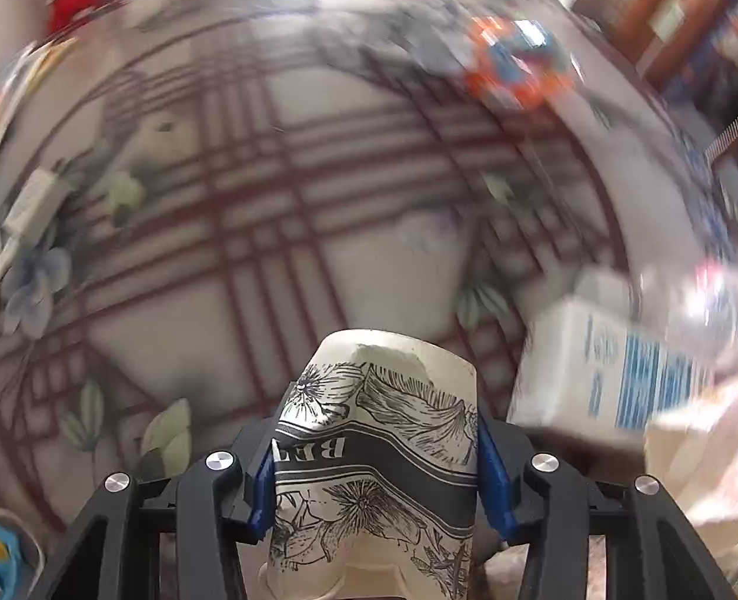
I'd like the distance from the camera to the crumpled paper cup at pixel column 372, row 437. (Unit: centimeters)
8.1 cm
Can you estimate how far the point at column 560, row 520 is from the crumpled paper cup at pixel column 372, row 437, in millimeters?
47 mm
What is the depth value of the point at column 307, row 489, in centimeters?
7.5 cm
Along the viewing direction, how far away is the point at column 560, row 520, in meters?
0.053 m
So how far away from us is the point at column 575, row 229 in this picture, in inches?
7.1 in
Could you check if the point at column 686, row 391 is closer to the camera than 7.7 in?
Yep
